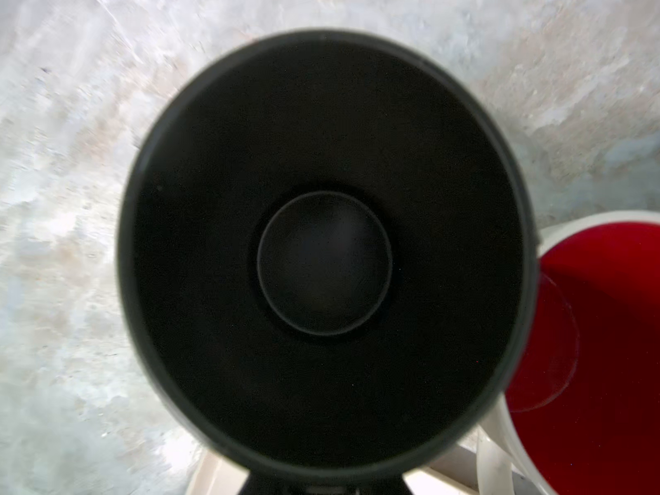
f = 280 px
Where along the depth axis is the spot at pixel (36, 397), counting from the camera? 165 millimetres.
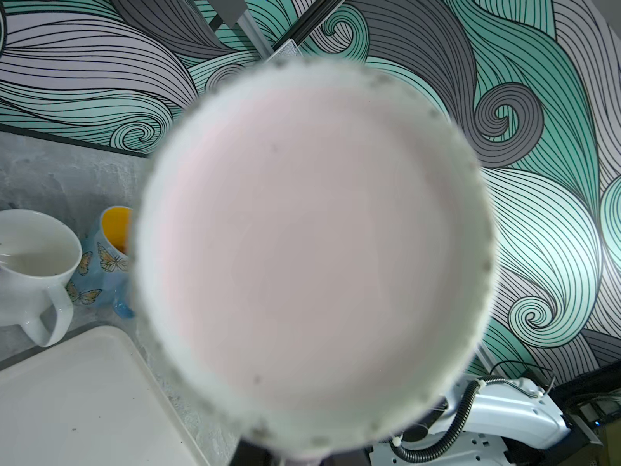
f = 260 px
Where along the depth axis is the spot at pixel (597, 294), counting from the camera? 611 millimetres.
